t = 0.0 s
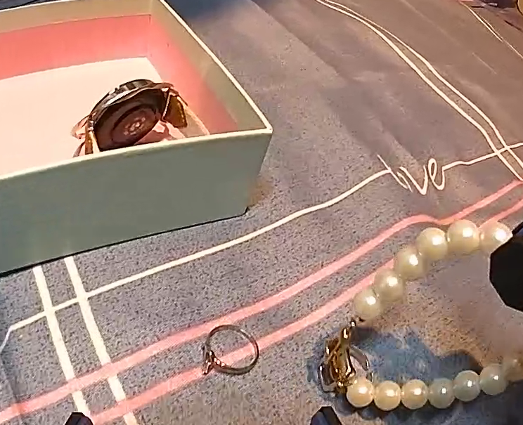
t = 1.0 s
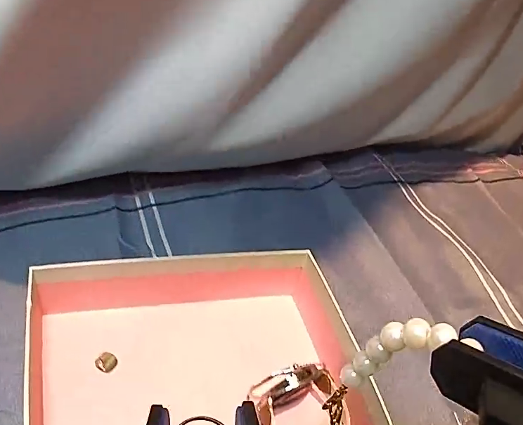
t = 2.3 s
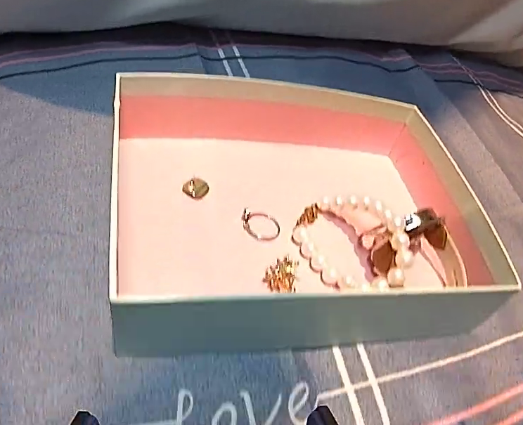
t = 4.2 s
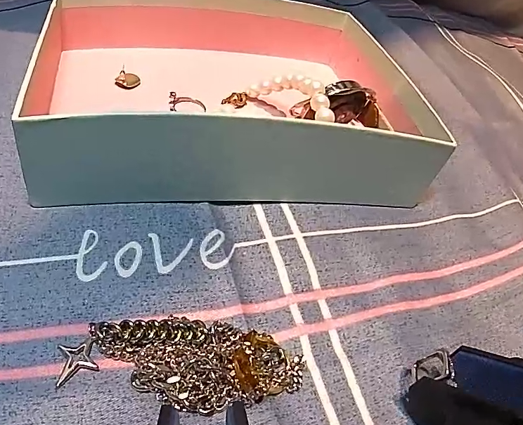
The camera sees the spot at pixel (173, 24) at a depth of 267 millimetres.
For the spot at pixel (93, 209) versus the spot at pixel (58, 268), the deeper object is the spot at pixel (93, 209).
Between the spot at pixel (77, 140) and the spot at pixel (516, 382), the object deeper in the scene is the spot at pixel (77, 140).
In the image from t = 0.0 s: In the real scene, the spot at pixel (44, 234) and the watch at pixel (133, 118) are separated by 69 millimetres, point to point.
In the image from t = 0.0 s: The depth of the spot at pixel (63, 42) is 228 millimetres.
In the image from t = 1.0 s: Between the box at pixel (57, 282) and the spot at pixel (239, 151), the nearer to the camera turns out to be the box at pixel (57, 282).
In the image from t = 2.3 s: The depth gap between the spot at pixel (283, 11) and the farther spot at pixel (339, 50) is 74 millimetres.
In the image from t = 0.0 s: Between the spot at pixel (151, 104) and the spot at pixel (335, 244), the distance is 103 millimetres.
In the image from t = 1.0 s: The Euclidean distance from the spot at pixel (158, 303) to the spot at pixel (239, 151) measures 149 millimetres.
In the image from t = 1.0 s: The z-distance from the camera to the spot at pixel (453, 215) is 482 millimetres.
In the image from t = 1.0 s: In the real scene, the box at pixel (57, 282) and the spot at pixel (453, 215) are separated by 428 millimetres, point to point.
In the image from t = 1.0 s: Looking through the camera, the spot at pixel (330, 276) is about 362 millimetres away.
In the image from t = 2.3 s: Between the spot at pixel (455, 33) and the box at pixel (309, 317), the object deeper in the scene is the spot at pixel (455, 33).
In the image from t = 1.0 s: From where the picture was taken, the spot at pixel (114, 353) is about 263 millimetres away.
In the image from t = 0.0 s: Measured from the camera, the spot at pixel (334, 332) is 157 millimetres away.
